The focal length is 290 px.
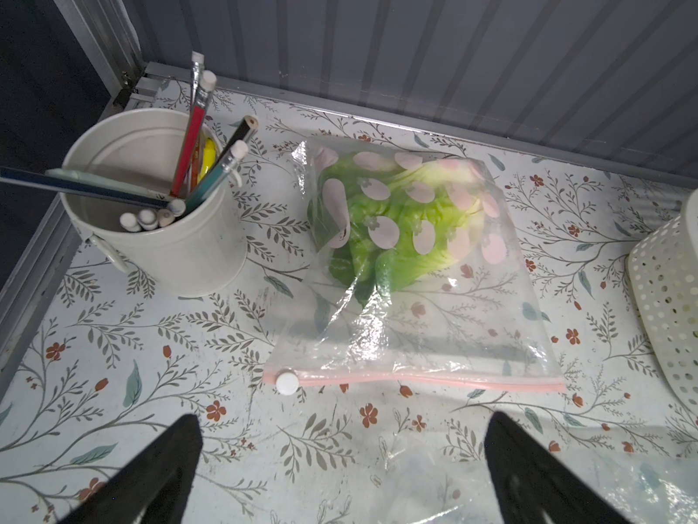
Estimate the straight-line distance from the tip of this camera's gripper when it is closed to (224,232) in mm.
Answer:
171

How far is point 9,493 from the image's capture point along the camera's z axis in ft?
0.65

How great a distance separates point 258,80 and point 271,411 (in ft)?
1.26

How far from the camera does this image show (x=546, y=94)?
388 millimetres

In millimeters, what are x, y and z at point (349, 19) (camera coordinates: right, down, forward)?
(0, -256, 330)

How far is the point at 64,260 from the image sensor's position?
0.26 m

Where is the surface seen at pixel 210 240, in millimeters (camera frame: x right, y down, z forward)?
(-100, -14, 207)

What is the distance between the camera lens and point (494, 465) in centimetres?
9.1

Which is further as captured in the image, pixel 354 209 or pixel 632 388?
pixel 632 388

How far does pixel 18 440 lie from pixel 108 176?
0.19 m

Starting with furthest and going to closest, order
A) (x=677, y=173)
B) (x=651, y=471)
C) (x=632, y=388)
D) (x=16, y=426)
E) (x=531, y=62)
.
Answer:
1. (x=677, y=173)
2. (x=531, y=62)
3. (x=632, y=388)
4. (x=651, y=471)
5. (x=16, y=426)

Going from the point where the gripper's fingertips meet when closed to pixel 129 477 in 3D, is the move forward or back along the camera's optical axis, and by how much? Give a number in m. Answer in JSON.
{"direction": "back", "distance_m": 0.028}

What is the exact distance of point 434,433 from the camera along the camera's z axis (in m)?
0.26

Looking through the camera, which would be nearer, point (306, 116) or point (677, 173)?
point (306, 116)

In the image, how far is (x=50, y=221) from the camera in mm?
308

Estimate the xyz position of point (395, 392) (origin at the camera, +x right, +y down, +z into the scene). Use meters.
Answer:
(0.042, 0.111, 0.267)

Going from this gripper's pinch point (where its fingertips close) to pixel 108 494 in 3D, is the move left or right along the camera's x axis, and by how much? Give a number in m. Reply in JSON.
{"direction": "left", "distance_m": 0.050}

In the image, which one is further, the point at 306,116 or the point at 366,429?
the point at 306,116

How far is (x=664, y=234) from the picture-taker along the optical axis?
12.69 inches

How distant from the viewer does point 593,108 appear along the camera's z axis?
400 mm

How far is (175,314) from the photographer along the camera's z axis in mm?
258

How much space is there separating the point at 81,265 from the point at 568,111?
1.946 ft

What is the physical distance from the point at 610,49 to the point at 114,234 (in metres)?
0.51

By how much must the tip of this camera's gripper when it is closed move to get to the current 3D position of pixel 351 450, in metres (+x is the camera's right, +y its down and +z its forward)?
(0.004, 0.096, 0.148)

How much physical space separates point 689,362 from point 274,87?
0.53 meters

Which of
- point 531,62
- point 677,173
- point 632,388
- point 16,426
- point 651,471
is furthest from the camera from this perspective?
point 677,173

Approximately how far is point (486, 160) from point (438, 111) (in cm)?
9.4
